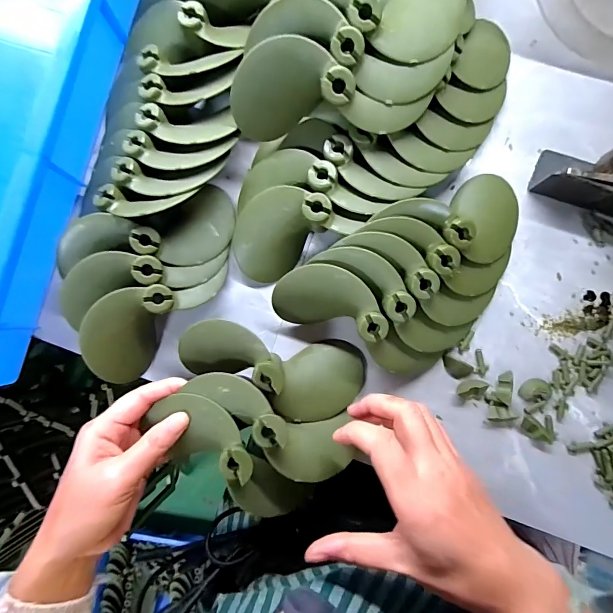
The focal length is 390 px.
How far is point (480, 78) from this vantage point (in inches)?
13.09

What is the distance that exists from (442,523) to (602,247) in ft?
0.898

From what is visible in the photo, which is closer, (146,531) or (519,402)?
(519,402)

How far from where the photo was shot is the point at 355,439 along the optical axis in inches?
10.17

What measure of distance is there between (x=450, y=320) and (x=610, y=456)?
0.563 feet

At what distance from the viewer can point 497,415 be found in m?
0.324

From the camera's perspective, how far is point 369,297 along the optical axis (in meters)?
0.296

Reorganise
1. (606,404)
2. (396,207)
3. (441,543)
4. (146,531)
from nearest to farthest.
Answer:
(441,543) < (396,207) < (606,404) < (146,531)

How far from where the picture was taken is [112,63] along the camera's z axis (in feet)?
1.170

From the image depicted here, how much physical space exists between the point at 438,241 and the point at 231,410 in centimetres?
20.7

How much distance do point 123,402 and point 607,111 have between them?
1.577ft

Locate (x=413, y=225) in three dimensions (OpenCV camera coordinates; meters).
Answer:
(0.081, -0.061, 0.297)

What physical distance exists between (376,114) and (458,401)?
0.794ft

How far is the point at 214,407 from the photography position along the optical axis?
0.303m

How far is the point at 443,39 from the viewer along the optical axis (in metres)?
0.292

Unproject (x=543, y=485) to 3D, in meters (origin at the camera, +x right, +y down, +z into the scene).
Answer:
(0.202, 0.153, 0.324)

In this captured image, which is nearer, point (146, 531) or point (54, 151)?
point (54, 151)

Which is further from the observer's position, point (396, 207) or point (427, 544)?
point (396, 207)

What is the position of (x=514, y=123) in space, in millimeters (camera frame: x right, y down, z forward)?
(184, -161, 351)

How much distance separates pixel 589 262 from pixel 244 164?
12.47 inches

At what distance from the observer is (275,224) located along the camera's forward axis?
1.072 ft

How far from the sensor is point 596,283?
336mm

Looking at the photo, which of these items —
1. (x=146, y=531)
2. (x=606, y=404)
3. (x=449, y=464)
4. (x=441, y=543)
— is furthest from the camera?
(x=146, y=531)
